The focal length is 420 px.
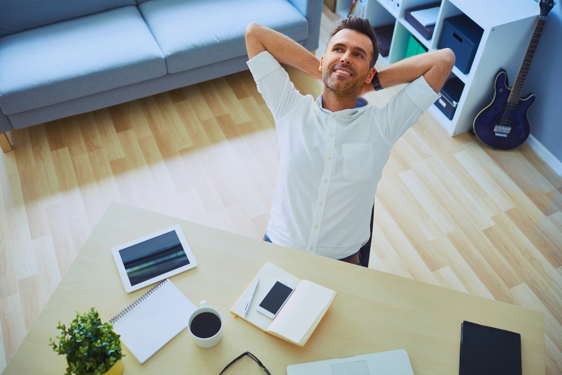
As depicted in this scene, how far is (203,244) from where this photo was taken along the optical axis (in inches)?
49.8

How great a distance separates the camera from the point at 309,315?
1111 millimetres

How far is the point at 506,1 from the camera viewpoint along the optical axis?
2359mm

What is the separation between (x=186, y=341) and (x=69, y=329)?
0.95ft

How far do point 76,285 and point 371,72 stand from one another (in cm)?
122

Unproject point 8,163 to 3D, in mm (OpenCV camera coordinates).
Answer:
(-1612, -140, 2498)

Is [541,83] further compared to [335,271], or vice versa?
[541,83]

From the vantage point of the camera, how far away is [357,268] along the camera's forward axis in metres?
1.24

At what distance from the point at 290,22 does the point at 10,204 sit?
1.96 metres

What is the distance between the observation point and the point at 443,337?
1110 mm

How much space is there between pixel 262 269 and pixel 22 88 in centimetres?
189

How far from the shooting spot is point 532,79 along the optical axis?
8.43 ft

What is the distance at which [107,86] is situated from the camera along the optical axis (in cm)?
249

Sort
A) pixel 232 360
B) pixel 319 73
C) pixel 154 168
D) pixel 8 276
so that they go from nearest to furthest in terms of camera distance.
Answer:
pixel 232 360, pixel 319 73, pixel 8 276, pixel 154 168

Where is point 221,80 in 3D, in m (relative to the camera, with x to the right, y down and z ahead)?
(-0.43, -0.77, 3.03)

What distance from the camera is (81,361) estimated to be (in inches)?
36.3

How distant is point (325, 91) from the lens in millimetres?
1585

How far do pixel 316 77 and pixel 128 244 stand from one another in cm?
97

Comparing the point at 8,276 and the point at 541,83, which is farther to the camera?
the point at 541,83

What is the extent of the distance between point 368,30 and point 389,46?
5.60ft

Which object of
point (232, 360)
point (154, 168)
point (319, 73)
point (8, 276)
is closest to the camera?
point (232, 360)

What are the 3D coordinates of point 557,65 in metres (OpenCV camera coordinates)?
(1.56, -0.69, 2.38)

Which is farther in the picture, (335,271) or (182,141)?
(182,141)
